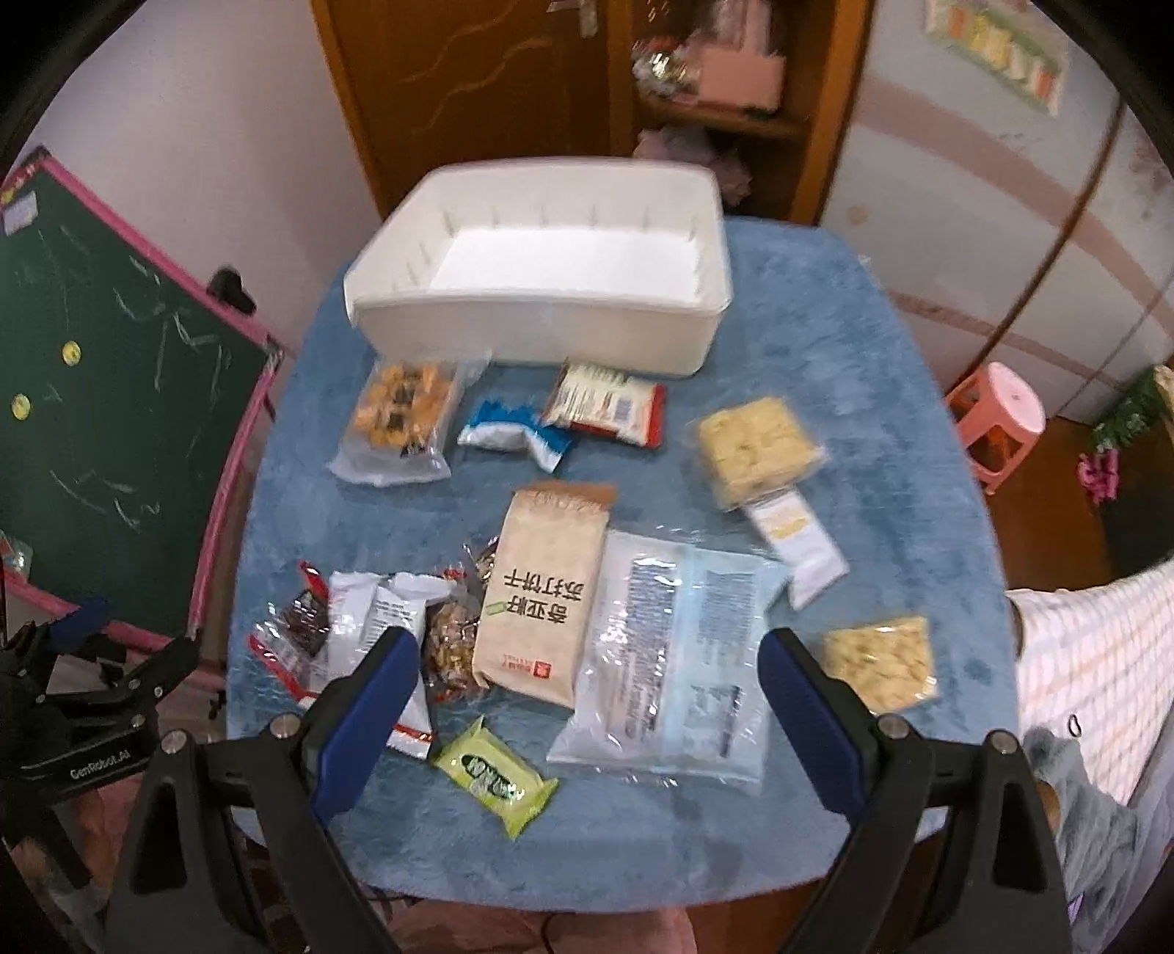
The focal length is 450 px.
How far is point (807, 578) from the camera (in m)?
0.263
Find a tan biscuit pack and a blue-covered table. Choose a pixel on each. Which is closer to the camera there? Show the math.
Tan biscuit pack: at (544, 588), depth ≈ 24.6 cm
Blue-covered table: at (881, 352), depth ≈ 36.5 cm
Depths: 24.6 < 36.5
Answer: tan biscuit pack
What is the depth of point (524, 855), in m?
0.217
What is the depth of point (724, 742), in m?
0.219
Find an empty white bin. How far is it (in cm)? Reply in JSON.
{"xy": [529, 323], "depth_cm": 31.2}
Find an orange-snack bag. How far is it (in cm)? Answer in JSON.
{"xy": [400, 411], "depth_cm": 31.2}
